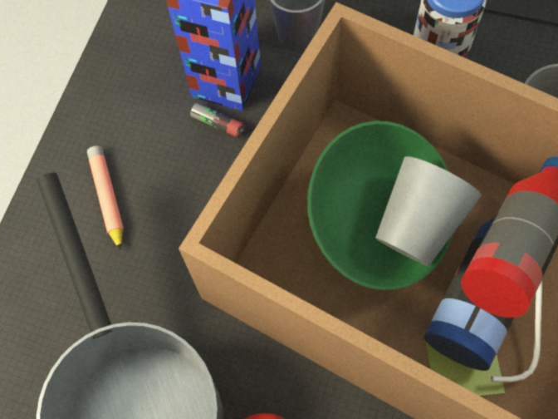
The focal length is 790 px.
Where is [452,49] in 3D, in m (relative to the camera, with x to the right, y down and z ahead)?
(0.197, -0.182, 0.904)

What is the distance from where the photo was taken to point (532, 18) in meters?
0.974

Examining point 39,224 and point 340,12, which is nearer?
point 340,12

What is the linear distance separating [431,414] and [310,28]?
1.503 ft

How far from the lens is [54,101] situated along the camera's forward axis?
2021mm

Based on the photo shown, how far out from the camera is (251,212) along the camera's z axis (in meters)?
0.830

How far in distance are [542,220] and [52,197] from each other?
0.469 metres

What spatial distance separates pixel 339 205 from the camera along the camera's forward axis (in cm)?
81.9

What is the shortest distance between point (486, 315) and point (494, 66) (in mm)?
338

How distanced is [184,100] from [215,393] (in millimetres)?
383

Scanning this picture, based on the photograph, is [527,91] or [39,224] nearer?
[527,91]

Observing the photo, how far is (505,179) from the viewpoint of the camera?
902 mm

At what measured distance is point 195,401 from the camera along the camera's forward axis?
81.9cm

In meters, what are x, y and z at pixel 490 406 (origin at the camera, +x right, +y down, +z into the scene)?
(0.172, 0.160, 0.648)

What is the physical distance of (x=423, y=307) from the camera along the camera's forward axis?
2.790ft

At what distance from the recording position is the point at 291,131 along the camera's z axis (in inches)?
32.42

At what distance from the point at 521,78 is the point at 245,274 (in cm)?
46.2

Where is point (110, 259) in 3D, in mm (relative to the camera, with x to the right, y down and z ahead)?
(-190, 57, 884)

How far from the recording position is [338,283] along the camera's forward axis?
0.862 metres

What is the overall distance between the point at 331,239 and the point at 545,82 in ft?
0.980
